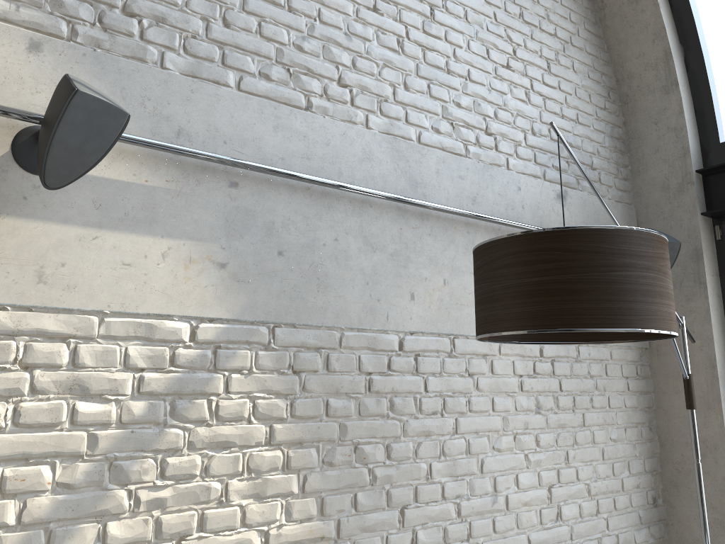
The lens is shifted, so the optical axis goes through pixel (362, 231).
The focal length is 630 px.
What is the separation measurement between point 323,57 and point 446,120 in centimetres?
65

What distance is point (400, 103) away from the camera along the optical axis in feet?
8.58

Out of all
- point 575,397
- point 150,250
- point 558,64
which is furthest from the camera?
point 558,64

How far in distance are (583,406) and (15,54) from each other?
268cm

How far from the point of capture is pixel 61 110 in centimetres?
149

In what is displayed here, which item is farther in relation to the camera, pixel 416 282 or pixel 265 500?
pixel 416 282

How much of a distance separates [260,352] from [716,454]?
236cm

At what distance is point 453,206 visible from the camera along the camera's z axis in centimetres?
267

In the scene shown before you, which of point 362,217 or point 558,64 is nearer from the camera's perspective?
point 362,217

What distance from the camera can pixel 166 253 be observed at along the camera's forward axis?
190 cm

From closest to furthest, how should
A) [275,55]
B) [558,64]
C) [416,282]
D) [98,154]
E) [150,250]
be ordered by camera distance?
1. [98,154]
2. [150,250]
3. [275,55]
4. [416,282]
5. [558,64]

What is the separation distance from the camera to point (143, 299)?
6.01ft

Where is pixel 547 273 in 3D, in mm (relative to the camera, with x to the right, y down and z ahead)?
(481, 109, 1628)

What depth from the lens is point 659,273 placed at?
1652 mm

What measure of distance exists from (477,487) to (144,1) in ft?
7.01

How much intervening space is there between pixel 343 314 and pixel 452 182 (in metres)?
0.82

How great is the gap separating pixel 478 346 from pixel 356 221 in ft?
2.52

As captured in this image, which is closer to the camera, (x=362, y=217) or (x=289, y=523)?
(x=289, y=523)

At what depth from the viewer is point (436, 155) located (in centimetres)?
267

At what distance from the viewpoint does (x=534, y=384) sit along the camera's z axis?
9.07 ft

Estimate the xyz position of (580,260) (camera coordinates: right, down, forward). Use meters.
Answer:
(0.56, 0.07, 1.61)

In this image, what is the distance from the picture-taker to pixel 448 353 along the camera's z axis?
8.22ft

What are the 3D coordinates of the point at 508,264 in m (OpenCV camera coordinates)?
(0.40, 0.09, 1.70)
